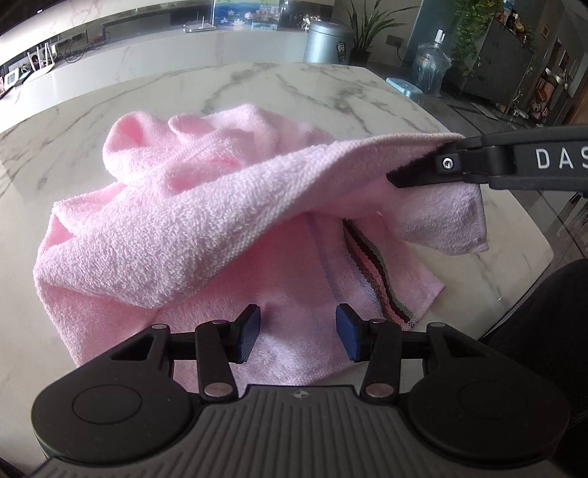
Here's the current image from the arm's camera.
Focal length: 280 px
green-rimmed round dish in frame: no
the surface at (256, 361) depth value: 15.2 cm
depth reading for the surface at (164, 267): 10.2 cm
